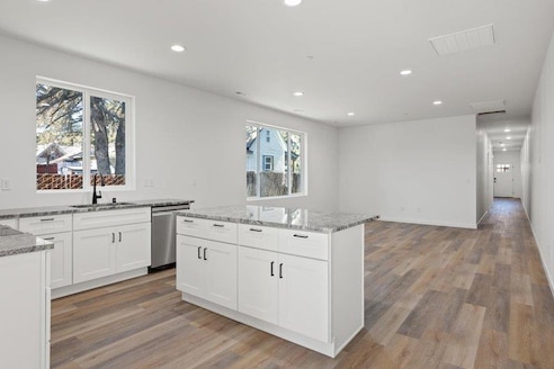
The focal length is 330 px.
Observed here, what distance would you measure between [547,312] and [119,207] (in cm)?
445

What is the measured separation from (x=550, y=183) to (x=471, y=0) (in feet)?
8.19

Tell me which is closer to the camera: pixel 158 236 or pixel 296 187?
pixel 158 236

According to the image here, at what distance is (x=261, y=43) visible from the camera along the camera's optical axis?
11.6 ft

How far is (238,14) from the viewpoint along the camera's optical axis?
288 centimetres

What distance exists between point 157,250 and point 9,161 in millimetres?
1886

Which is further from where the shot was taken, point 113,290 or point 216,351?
point 113,290

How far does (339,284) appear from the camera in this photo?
239cm

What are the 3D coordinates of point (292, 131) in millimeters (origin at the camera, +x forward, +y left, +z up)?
(7823, -353, 1278)

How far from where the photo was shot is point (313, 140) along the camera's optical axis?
340 inches

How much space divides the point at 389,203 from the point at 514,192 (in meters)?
12.6

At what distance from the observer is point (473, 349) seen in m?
2.48

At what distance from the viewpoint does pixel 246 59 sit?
4.00 m

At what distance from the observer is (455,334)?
2.70 meters

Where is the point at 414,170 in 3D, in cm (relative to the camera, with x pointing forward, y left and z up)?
(851, -351, 37)

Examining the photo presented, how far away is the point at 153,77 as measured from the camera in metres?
4.67

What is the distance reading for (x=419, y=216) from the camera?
27.9 feet

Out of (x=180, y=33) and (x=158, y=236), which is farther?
(x=158, y=236)

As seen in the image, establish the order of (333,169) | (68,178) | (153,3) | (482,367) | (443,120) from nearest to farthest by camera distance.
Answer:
1. (482,367)
2. (153,3)
3. (68,178)
4. (443,120)
5. (333,169)

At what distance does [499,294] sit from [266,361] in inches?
108

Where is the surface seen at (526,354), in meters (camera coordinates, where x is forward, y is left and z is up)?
(2.41, -1.75, -1.20)

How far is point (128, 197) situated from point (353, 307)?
325cm

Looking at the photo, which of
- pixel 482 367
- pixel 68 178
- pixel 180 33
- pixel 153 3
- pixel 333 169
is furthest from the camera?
pixel 333 169
